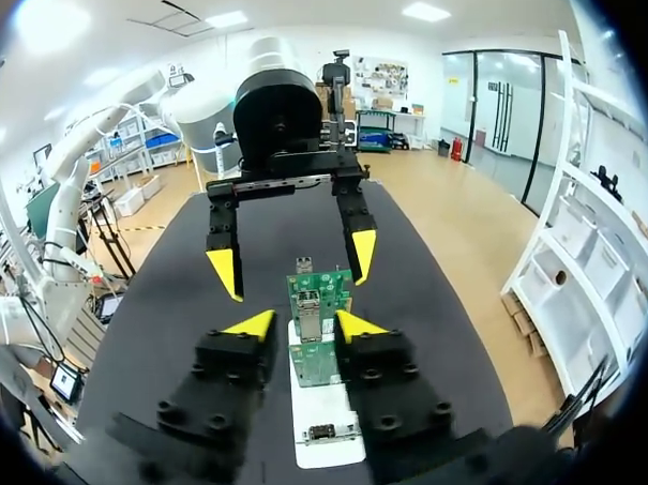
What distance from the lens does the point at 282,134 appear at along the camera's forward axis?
0.523 feet

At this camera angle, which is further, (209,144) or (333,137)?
(333,137)

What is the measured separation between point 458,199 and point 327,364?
2663mm

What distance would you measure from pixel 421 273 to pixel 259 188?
1.168 ft

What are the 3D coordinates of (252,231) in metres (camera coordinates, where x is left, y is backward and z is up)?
(0.175, -0.533, 0.025)

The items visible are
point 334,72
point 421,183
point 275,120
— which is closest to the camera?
point 275,120

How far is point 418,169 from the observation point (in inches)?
115.72

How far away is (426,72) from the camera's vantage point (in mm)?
3090

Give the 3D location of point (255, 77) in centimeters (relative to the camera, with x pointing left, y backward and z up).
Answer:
(4.8, -12.6, 11.9)

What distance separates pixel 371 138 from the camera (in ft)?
11.26

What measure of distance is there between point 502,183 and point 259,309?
4.07 metres

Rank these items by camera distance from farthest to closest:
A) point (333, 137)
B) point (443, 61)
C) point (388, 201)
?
point (443, 61), point (333, 137), point (388, 201)

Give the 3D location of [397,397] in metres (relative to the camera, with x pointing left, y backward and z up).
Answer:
(-0.023, -0.054, -0.047)

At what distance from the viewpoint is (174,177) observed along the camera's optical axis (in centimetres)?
305.9

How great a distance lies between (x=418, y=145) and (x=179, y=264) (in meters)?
4.50

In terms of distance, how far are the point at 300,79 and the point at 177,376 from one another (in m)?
0.39

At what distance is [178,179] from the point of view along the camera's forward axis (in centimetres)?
293.8

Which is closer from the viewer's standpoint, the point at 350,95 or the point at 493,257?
the point at 493,257

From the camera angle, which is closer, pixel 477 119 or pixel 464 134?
pixel 477 119

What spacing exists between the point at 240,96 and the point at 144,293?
17.38 inches

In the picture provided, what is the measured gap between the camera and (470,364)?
10.02 inches

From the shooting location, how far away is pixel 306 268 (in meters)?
0.22

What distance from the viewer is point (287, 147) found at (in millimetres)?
178
